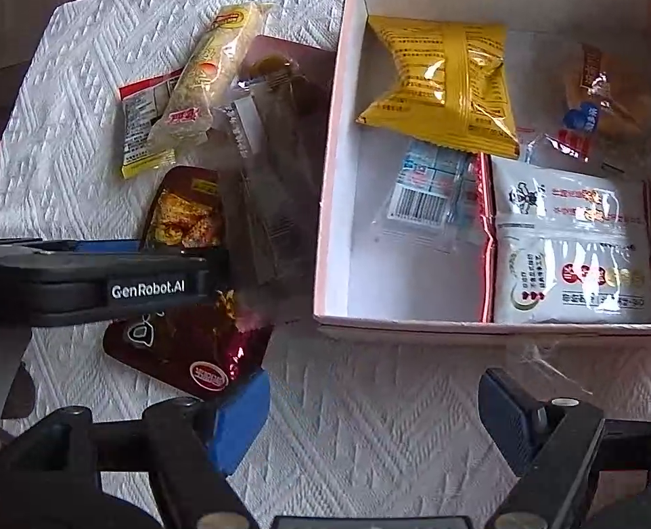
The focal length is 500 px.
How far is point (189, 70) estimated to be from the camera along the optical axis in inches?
11.10

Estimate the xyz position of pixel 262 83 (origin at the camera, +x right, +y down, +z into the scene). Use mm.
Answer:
(-37, -104, 278)

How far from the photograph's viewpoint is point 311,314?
27.0 centimetres

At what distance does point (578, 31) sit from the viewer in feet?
0.86

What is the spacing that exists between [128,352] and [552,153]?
0.26 m

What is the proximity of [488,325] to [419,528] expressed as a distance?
5.33 inches

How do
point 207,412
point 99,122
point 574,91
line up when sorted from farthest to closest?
point 99,122
point 574,91
point 207,412

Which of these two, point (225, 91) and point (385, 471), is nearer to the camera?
point (385, 471)

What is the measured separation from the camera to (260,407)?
0.384 feet

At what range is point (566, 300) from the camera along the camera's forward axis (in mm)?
213

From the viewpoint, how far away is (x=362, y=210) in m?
0.26

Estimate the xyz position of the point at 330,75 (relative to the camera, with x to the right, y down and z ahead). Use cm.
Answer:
(0.2, -11.6, 29.7)

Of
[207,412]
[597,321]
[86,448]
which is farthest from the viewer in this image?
[597,321]

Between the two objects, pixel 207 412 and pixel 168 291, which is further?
pixel 168 291

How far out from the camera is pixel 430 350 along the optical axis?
0.824 feet

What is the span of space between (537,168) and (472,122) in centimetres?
4.0

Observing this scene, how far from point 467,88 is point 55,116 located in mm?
312

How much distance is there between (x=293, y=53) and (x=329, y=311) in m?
0.18

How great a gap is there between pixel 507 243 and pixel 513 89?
0.351ft

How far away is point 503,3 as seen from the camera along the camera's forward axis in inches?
10.01

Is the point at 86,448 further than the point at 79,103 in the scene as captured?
No

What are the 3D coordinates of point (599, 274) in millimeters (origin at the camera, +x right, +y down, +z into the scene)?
(130, 5, 215)

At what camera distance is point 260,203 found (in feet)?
0.88
